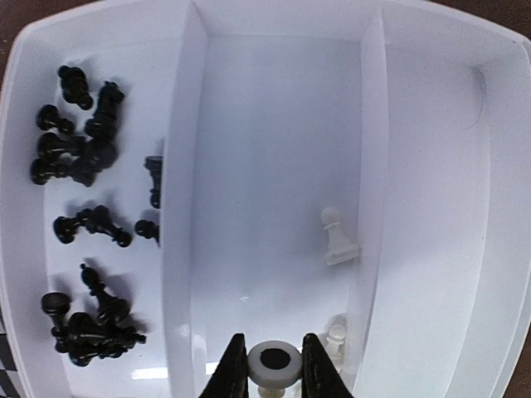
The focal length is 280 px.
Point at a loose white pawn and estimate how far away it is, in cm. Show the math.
Position in the image: (338, 240)
Edge pixels: (338, 214), (342, 262)
Apparent size = sqrt((342 - 338)^2 + (262 - 214)^2) = 48 px
Physical size ≈ 2.1 cm
Distance from the camera = focal length * physical size / apparent size = 280 * 2.1 / 48 = 12.2 cm
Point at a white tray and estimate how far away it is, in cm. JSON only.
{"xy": [185, 166], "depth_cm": 11.9}
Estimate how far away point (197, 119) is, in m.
0.127
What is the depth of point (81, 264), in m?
0.129
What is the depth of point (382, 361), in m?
0.126
